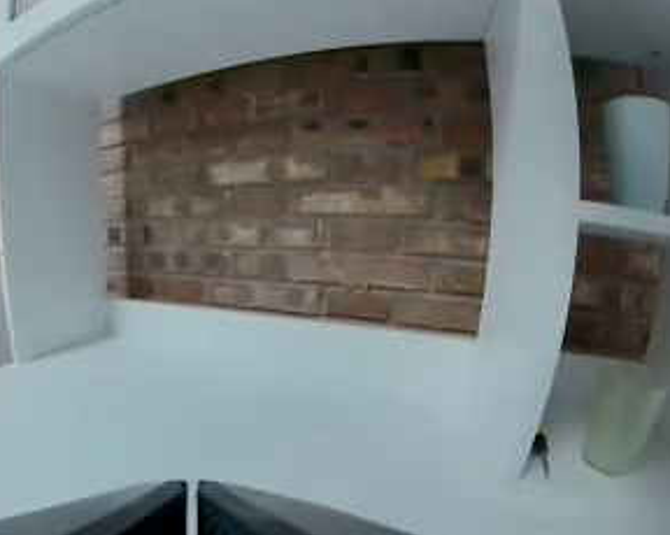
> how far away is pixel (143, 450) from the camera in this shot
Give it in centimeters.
28.6 cm
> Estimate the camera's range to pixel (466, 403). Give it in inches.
19.8 in
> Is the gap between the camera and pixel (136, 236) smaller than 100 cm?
yep
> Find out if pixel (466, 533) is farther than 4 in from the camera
yep
